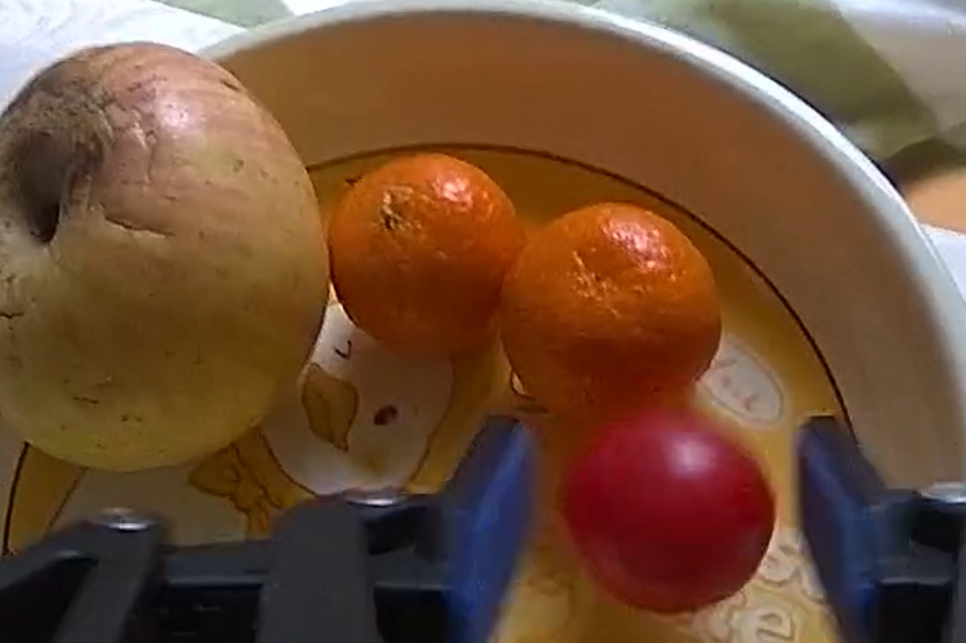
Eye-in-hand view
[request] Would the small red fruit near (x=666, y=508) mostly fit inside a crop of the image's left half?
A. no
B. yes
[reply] A.
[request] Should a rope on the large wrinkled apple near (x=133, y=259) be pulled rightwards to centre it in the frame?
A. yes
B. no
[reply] A.
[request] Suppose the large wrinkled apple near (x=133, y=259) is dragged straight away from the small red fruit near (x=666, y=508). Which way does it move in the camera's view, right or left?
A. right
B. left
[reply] B.
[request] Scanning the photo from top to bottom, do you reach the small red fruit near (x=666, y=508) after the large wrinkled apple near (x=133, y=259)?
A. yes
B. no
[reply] A.
